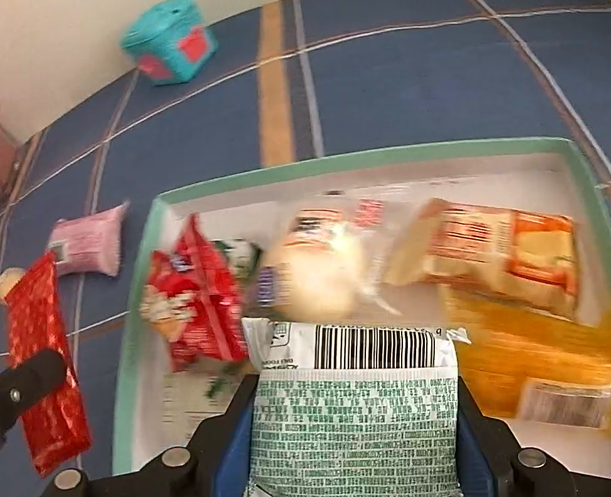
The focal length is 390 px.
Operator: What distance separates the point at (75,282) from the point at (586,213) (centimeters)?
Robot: Around 40.7 cm.
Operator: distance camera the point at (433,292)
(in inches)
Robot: 7.2 in.
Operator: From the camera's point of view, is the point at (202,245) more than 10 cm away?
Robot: yep
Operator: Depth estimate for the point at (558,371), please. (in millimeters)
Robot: The camera is 124 mm from the point at (558,371).
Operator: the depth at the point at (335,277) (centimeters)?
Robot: I'd say 18.2 cm.
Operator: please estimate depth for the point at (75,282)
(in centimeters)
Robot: Approximately 31.6 cm.
